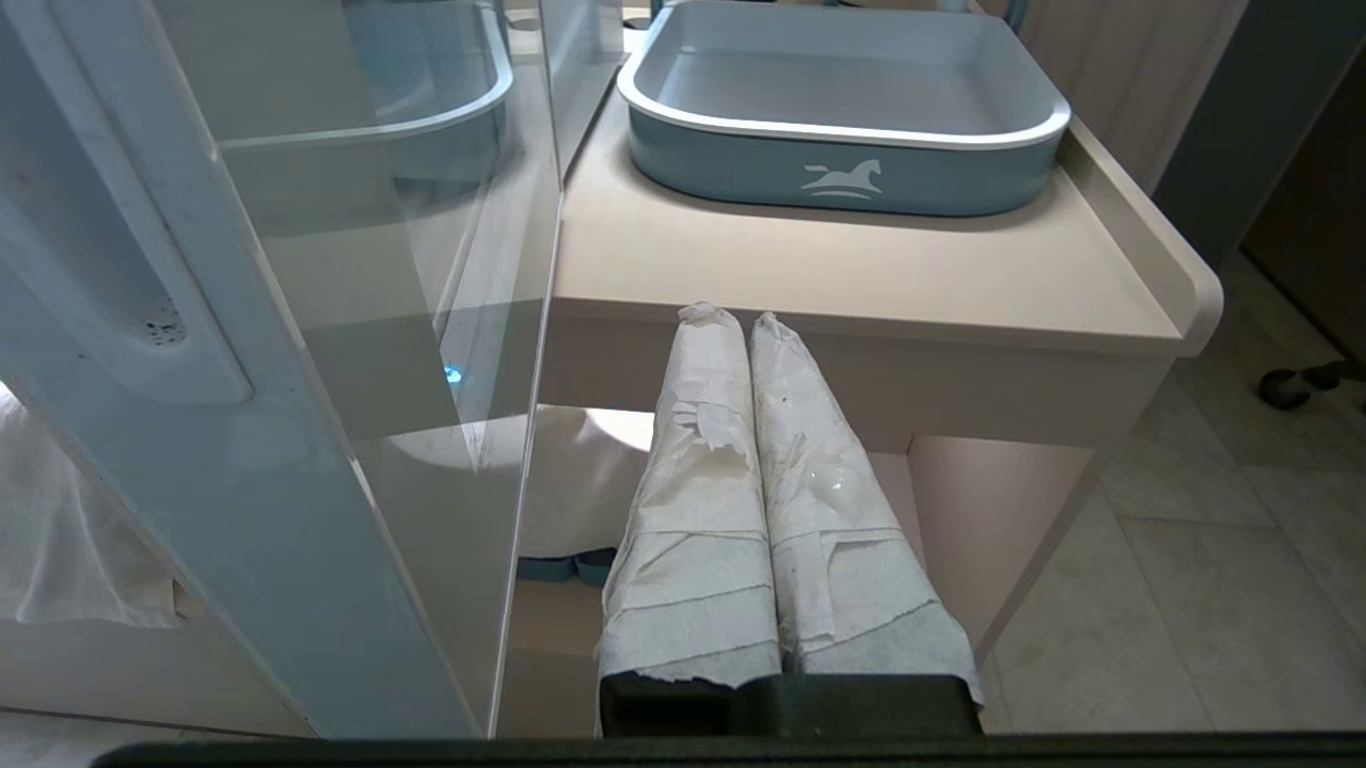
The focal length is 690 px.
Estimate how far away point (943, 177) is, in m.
0.48
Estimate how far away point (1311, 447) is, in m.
1.53
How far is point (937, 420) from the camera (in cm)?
47.2
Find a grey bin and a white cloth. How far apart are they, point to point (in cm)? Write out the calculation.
Grey bin: pixel (823, 108), depth ≈ 64.8 cm
White cloth: pixel (82, 572), depth ≈ 78.0 cm
Offset in the image plane ≈ 94.3 cm
Depth offset = 78.0 − 64.8 = 13.2 cm
Total distance = √(offset in the image plane² + depth offset²) = √(94.3² + 13.2²) = 95.2 cm
